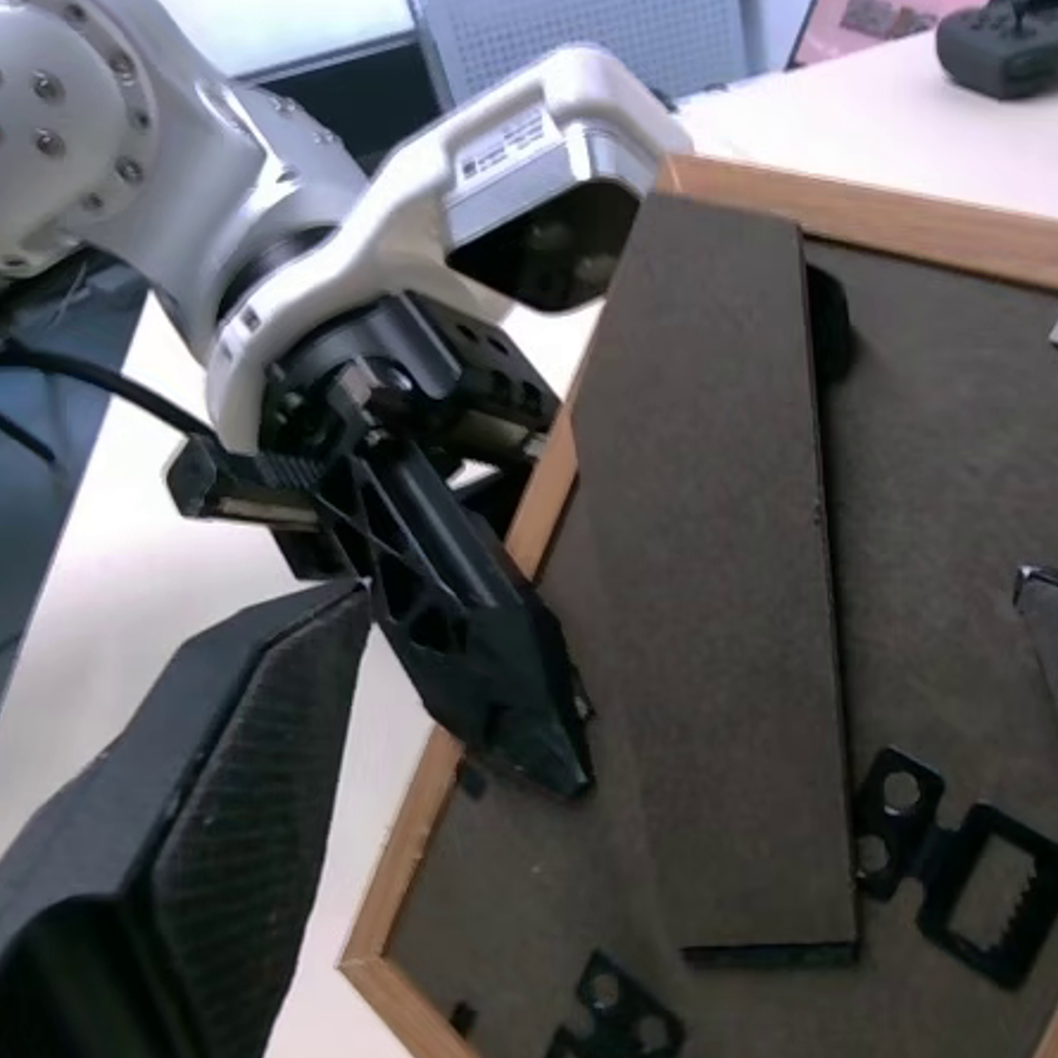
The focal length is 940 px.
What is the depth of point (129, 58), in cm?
18.9
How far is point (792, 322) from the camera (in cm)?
12.8
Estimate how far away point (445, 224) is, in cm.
17.4
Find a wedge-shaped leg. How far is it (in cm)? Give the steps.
Location: (719, 586)
Edge pixels: (660, 201), (722, 945)
Apparent span = √((722 - 660)² + (945 - 201)²) = 747 px
Real span ≈ 10.6 cm
Distance from the camera = focal length · real span / apparent span = 940 · 10.6 / 747 = 13.3 cm
